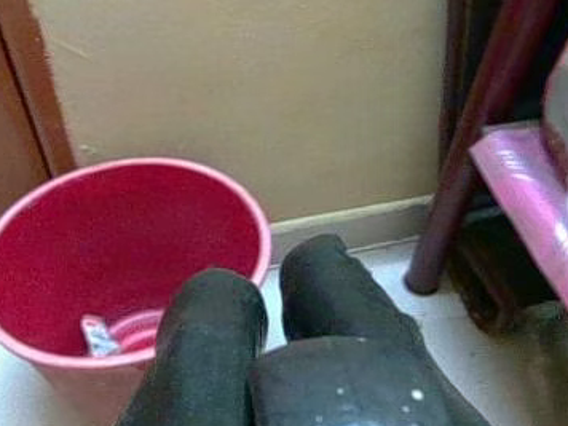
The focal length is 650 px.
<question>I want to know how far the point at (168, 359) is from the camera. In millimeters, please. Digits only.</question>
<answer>69</answer>
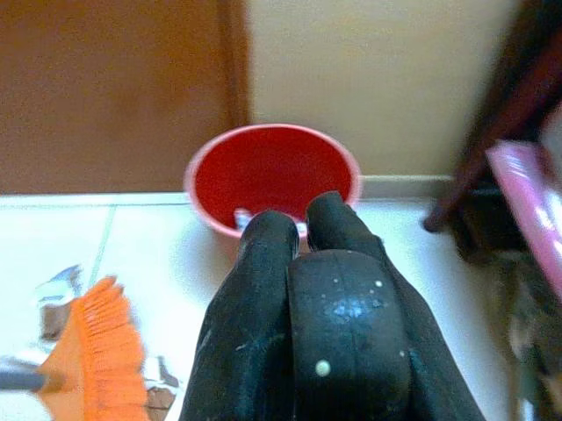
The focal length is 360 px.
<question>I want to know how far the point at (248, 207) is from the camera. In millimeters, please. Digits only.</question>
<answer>828</answer>
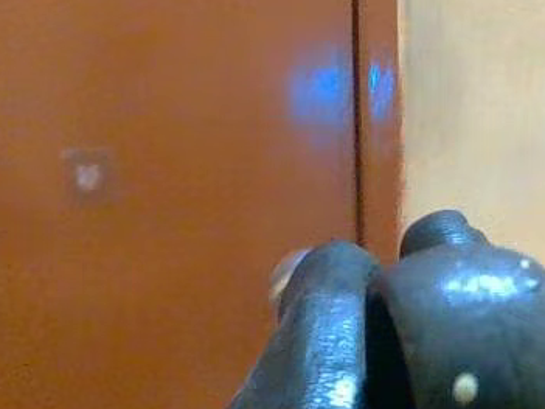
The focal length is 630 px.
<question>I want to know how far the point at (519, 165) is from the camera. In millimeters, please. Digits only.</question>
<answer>560</answer>
